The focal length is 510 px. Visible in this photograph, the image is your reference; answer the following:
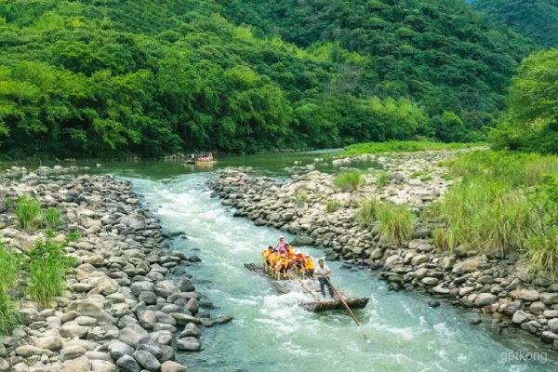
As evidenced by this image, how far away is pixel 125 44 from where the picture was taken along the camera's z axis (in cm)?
5384

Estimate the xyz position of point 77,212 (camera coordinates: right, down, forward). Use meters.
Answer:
(-6.78, 0.89, 17.05)

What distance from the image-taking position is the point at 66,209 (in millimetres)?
16781

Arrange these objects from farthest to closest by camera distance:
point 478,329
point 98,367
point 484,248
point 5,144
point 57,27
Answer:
1. point 57,27
2. point 5,144
3. point 484,248
4. point 478,329
5. point 98,367

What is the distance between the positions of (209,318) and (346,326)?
2.74 meters

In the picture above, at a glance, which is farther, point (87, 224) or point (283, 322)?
point (87, 224)

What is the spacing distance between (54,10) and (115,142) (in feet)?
134

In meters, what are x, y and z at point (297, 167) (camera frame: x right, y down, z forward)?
(1.22, -1.22, 33.91)

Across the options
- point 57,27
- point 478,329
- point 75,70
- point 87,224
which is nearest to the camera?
point 478,329

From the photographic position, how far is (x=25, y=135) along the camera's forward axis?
3903cm

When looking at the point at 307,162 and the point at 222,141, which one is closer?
the point at 307,162

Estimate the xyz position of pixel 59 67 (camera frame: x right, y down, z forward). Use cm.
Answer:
(-1953, -1053, 4494)

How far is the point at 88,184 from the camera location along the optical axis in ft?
78.8

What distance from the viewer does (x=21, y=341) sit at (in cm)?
782

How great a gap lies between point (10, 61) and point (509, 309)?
145 ft

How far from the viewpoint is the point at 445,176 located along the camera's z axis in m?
21.2

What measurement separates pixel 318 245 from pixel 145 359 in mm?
8802

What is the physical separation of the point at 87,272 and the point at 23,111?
101 ft

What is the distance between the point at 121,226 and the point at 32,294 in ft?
24.1

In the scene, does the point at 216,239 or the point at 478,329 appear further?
the point at 216,239

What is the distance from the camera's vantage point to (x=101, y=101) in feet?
145

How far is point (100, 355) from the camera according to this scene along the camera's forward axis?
7.72 m

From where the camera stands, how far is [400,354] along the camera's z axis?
8.96 metres
